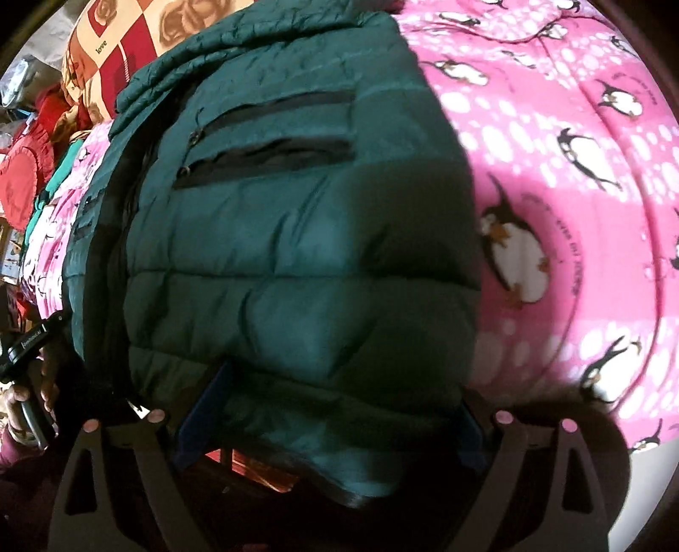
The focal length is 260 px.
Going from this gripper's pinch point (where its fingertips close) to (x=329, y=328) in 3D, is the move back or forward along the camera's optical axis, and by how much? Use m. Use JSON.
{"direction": "back", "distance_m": 0.045}

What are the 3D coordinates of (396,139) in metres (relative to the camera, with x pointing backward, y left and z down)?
(-0.088, -0.027, -0.059)

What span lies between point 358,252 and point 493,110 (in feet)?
0.434

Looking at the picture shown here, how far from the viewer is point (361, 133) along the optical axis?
0.095m

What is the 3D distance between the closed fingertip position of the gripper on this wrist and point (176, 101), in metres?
0.281

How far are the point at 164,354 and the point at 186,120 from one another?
17.5cm

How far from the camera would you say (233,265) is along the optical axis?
0.327 ft

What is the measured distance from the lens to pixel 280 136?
4.30 inches

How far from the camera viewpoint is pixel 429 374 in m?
0.073

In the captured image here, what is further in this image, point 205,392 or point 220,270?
point 220,270

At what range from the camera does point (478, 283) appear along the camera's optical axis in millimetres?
78

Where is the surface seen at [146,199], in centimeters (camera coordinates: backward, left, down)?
(-13.9, 12.5, -6.2)

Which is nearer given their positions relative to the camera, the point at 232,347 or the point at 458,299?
the point at 458,299

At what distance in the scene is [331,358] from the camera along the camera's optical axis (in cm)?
8.3

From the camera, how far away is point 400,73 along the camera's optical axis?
9.4 centimetres

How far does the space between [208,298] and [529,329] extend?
141 mm

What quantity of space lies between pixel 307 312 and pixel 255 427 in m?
0.055

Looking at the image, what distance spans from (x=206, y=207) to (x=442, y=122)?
11.1cm

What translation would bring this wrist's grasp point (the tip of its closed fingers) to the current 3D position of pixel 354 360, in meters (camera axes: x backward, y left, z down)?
(0.049, -0.007, -0.014)

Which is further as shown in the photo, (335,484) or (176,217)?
(176,217)

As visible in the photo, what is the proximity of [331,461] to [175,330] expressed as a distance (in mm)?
93

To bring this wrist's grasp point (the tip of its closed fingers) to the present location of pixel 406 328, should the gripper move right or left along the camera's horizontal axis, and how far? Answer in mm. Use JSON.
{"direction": "right", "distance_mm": 23}

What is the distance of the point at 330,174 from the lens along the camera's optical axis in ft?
0.300

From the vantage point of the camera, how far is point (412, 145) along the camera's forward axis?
8.5 centimetres

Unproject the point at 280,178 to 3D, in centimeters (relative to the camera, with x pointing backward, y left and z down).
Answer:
(-9.8, 2.0, -4.6)
